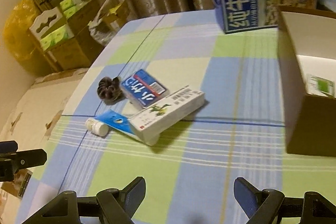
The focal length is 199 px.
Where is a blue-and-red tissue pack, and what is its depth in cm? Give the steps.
Location: (144, 88)
Edges: (127, 98), (156, 79)
Size in the image = √((156 - 127)² + (98 - 79)²) = 35 px
Physical size ≈ 5.8 cm
Depth = focal length · physical size / size in the image = 199 · 5.8 / 35 = 33.0 cm
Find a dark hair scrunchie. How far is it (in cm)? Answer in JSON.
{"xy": [108, 90], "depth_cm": 37.4}
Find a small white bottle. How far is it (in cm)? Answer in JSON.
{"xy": [97, 127], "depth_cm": 33.8}
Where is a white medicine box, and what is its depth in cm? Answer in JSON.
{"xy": [169, 112], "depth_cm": 28.8}
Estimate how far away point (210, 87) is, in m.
0.36
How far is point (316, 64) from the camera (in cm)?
33.5
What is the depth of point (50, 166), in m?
0.34
